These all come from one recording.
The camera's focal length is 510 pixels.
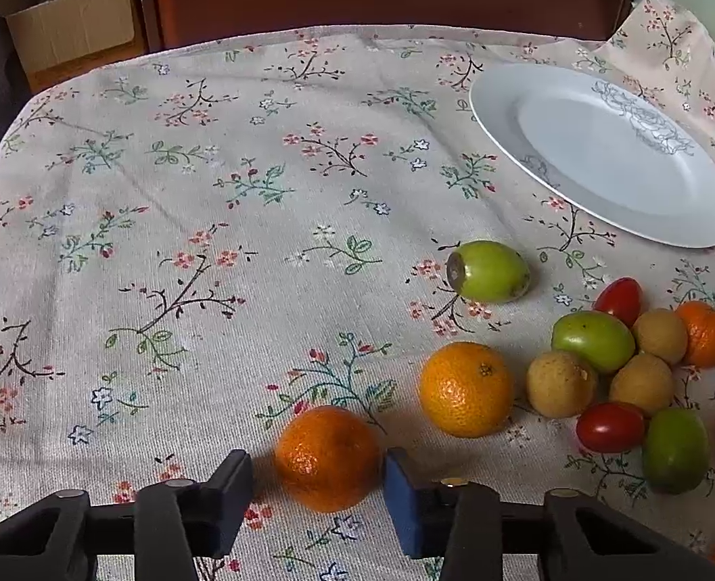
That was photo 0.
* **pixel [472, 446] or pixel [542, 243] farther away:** pixel [542, 243]
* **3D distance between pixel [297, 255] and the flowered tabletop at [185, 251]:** 5.3 cm
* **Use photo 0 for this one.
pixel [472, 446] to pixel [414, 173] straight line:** 15.6 cm
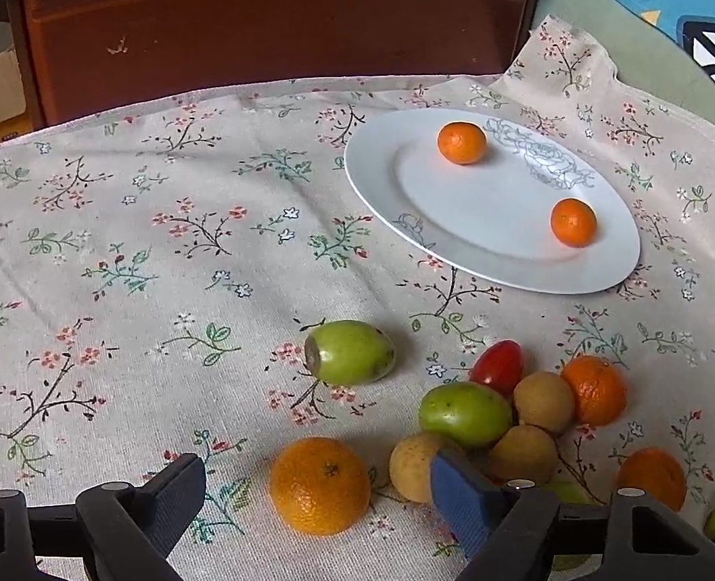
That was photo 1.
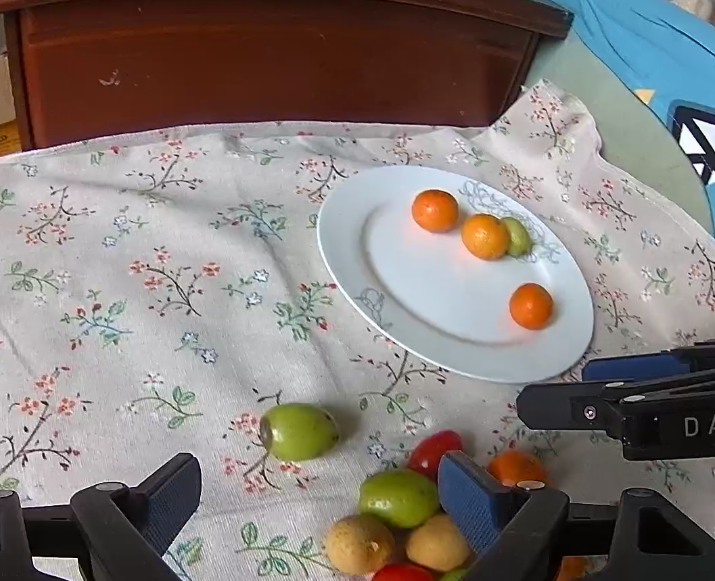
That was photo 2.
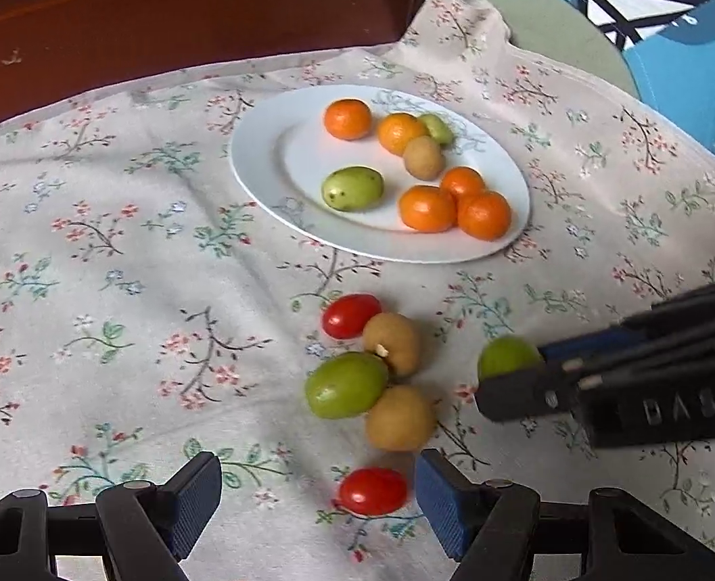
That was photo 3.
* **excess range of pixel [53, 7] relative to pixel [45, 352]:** 6.0 cm
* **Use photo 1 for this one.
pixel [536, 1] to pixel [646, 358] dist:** 38.0 cm
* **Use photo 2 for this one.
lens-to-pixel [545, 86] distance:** 40.2 cm
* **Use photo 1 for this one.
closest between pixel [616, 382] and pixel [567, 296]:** pixel [616, 382]
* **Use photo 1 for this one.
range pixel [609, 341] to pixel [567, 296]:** 3.7 cm
